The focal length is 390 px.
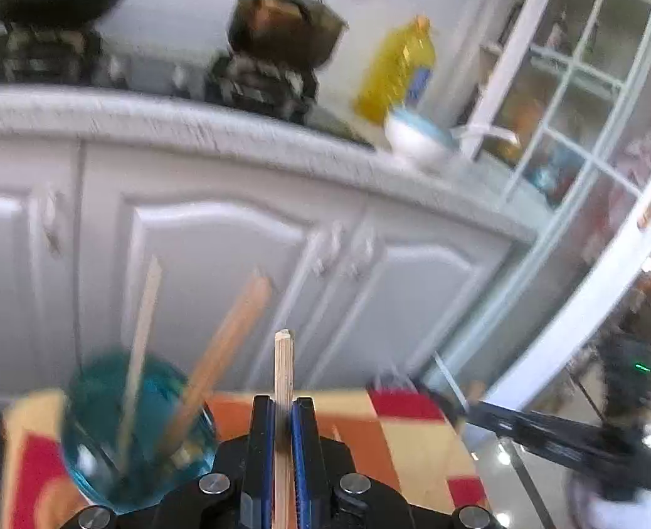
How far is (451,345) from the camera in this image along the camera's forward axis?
3.515 ft

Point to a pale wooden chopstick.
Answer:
(281, 366)

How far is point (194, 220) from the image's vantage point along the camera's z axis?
1.801 ft

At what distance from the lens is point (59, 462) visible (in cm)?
27.6

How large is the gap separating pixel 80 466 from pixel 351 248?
56.6 centimetres

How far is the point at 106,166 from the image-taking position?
17.43 inches

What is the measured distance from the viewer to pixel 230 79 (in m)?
0.71

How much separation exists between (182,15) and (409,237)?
0.78 meters

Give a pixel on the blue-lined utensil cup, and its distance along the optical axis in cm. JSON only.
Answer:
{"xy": [109, 460], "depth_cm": 23.1}

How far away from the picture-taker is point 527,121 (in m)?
0.93

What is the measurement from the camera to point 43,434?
290 millimetres

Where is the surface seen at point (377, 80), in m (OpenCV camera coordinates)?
(0.156, -0.522, 1.002)

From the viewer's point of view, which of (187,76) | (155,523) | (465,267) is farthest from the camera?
(465,267)

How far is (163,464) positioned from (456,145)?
654 millimetres

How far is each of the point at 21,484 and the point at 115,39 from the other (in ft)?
3.18

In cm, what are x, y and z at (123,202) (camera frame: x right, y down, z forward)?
(-27.7, -9.5, 48.4)

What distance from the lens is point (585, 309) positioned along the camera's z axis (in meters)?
0.71

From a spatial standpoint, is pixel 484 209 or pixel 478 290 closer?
pixel 484 209

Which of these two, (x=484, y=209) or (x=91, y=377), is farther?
(x=484, y=209)
